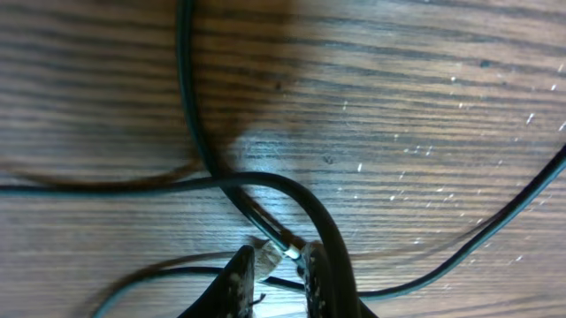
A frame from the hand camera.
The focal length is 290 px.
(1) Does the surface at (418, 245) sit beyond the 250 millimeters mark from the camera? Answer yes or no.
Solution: no
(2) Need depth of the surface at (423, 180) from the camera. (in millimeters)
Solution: Maybe 98 millimeters.
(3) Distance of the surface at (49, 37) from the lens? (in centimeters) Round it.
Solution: It's 7 centimeters away.
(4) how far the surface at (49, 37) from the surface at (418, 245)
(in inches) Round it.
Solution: The distance is about 5 inches.
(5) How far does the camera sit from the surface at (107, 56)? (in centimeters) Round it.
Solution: Estimated at 7 centimeters.
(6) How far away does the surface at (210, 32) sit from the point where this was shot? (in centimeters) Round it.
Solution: I'd estimate 7 centimeters.
